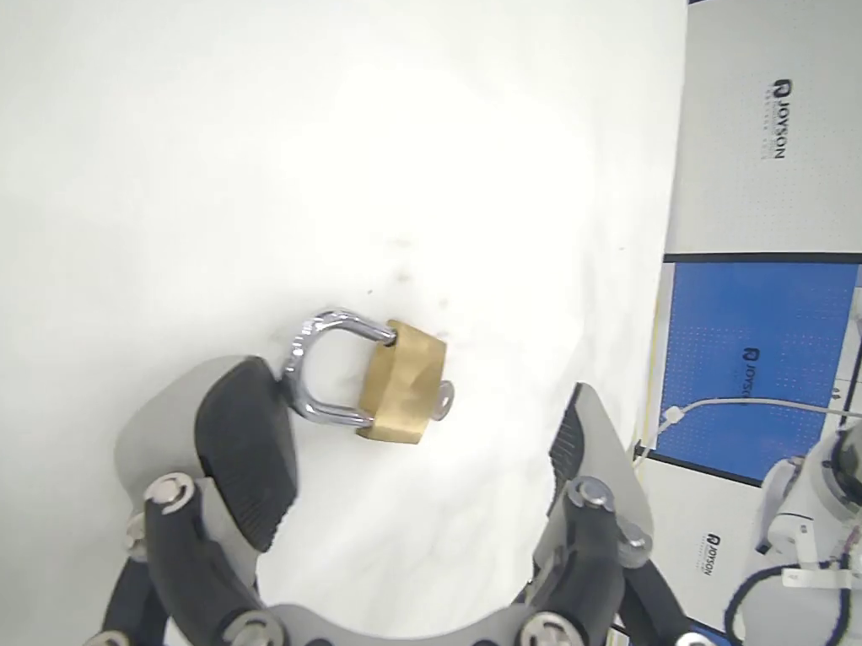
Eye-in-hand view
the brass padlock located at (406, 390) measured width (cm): 4.1
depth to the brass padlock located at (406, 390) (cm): 16.1
